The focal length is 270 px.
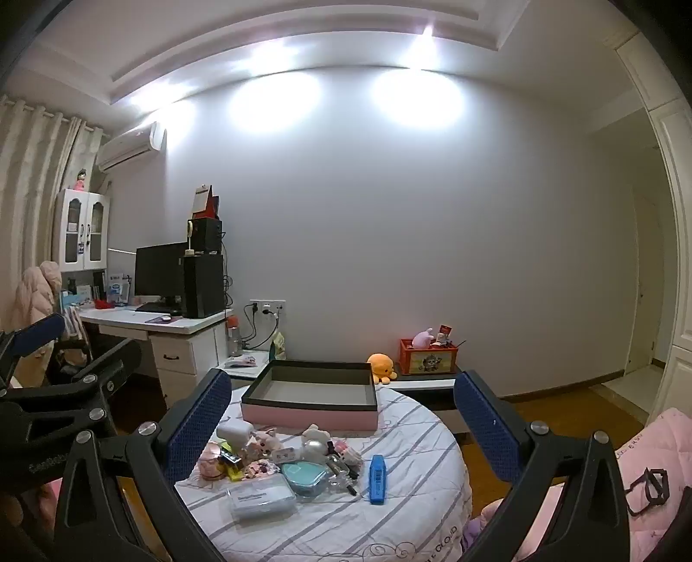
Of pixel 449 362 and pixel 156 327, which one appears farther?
pixel 449 362

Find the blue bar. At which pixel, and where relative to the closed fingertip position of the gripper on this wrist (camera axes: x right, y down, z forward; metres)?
(377,473), offset (0.056, 0.234, 0.213)

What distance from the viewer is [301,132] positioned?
5.082ft

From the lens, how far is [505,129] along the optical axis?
1.437 meters

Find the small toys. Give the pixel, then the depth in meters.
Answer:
(266, 442), 0.378 meters

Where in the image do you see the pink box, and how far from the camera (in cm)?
(309, 415), 48.8 cm

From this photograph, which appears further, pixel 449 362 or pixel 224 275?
pixel 224 275

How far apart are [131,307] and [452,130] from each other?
272.5 cm

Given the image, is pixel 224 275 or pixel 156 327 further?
pixel 224 275

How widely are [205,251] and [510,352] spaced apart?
214.8 cm

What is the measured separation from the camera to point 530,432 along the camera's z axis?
0.063 m

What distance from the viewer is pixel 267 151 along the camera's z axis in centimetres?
157.8

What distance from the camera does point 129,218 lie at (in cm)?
171.4

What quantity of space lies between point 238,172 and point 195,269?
756mm

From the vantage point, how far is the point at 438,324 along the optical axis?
164.3 centimetres

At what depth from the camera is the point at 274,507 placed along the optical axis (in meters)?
0.254

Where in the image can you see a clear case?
[261, 501]

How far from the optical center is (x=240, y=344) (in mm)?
1641

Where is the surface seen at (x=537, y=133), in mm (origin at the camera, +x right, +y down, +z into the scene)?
(1603, -1324, 1406)

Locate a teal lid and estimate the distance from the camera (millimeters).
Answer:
(302,473), 327 millimeters

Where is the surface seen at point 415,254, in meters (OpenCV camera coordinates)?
(0.466, -0.263, 1.602)

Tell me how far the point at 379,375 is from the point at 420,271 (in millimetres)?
686
